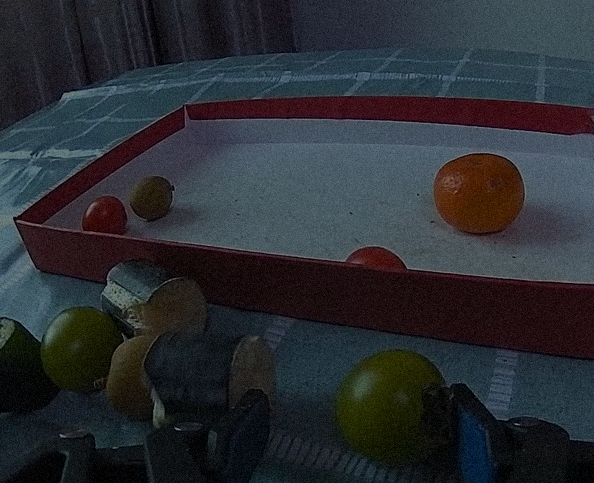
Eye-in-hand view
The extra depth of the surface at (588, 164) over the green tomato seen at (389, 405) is 7 inches.
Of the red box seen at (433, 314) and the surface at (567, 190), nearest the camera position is the red box seen at (433, 314).
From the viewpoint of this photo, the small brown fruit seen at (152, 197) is 12 inches away.
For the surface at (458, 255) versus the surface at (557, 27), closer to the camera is the surface at (458, 255).
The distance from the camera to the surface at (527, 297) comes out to 6 inches.
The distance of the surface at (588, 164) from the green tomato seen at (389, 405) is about 10 inches.
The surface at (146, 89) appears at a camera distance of 25 inches.
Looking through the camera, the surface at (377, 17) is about 49 inches away.
